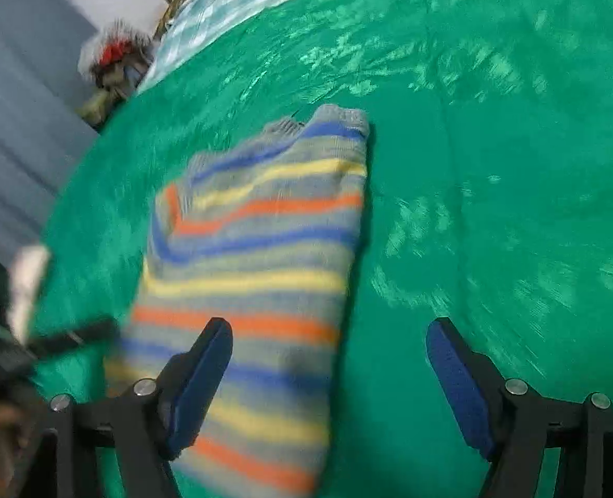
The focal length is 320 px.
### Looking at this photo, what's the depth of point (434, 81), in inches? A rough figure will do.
8in.

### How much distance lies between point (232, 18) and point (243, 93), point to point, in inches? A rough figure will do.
Just about 33in.

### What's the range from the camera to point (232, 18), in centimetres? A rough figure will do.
Roughly 91cm.

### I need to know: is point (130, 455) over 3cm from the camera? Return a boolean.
True

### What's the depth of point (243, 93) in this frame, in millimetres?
Close to 386mm.

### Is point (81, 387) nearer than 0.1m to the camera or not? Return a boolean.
False

